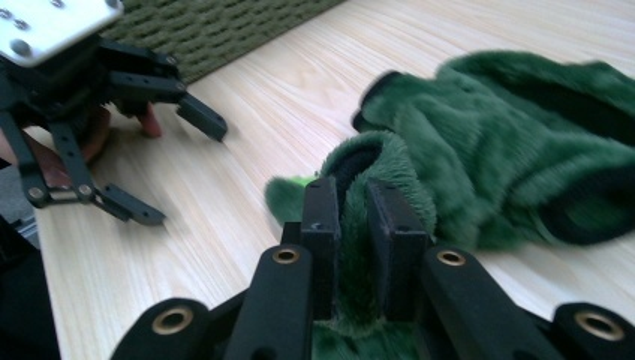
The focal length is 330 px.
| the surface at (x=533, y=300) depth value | 0.16 metres |
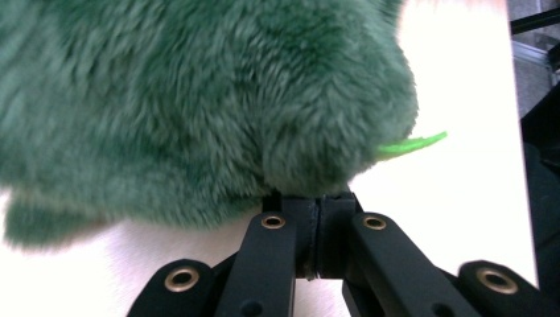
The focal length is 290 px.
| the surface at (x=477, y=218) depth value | 0.13 metres |
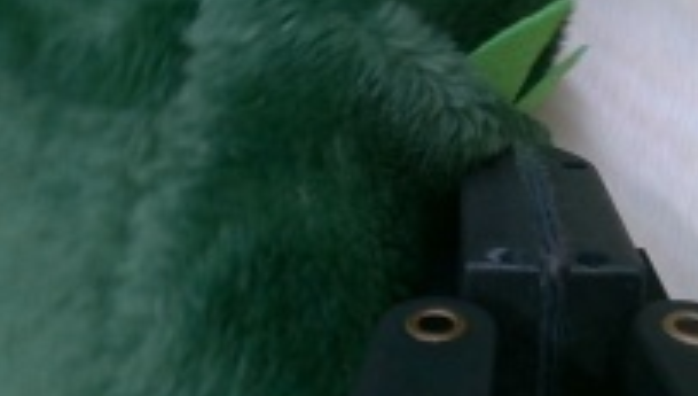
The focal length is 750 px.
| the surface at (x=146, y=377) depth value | 0.09 metres |
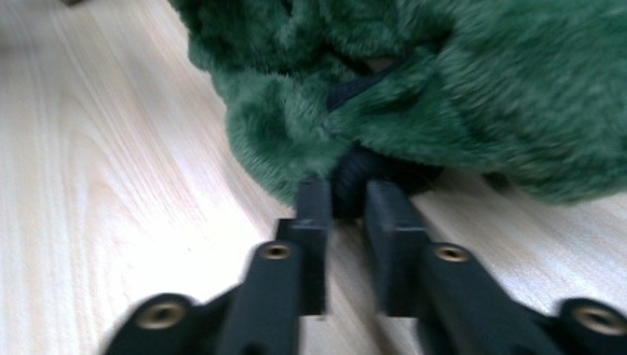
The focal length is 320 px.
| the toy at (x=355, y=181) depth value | 0.09 metres |
